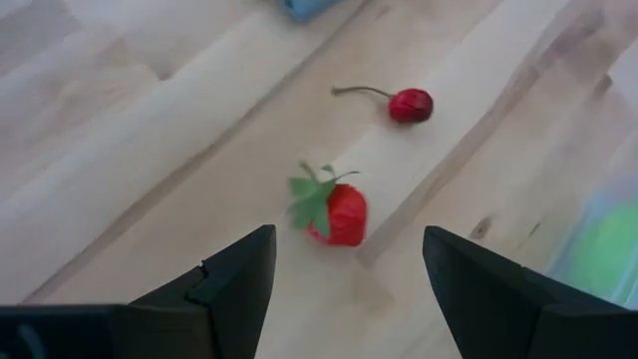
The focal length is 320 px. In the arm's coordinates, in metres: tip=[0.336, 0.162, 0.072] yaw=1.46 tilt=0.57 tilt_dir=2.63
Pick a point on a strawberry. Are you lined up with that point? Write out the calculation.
Strawberry: at (334, 211)
Where the gripper would land: (320, 240)
Offset right in the image ≈ 0.005 m
Offset up in the image ≈ 0.013 m
Image right, in the arm's axes = (cos(yaw), sin(yaw)) = (cos(1.46), sin(1.46)) = (0.111, 0.994)
Image up, in the arm's axes = (-sin(yaw), cos(yaw)) = (-0.994, 0.111)
Move = offset right × image right + offset up × image up = 0.005 × (0.111, 0.994) + 0.013 × (-0.994, 0.111) = (-0.012, 0.006) m
Goal = tip + move = (0.336, 0.162) + (-0.012, 0.006) = (0.324, 0.168) m
Length of the move = √((-0.012)² + 0.006²) = 0.013 m
Lined up (within 0.02 m)? 0.013 < 0.02, so yes
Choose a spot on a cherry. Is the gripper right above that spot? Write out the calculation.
Cherry: at (409, 105)
Where the gripper would land: (320, 240)
Offset right in the image ≈ 0.049 m
Offset up in the image ≈ 0.072 m
Image right, in the arm's axes = (cos(yaw), sin(yaw)) = (cos(1.46), sin(1.46)) = (0.111, 0.994)
Image up, in the arm's axes = (-sin(yaw), cos(yaw)) = (-0.994, 0.111)
Move = offset right × image right + offset up × image up = 0.049 × (0.111, 0.994) + 0.072 × (-0.994, 0.111) = (-0.066, 0.057) m
Goal = tip + move = (0.336, 0.162) + (-0.066, 0.057) = (0.270, 0.219) m
Length of the move = √((-0.066)² + 0.057²) = 0.087 m
Lined up (within 0.02 m)? 0.087 ≥ 0.02, so no
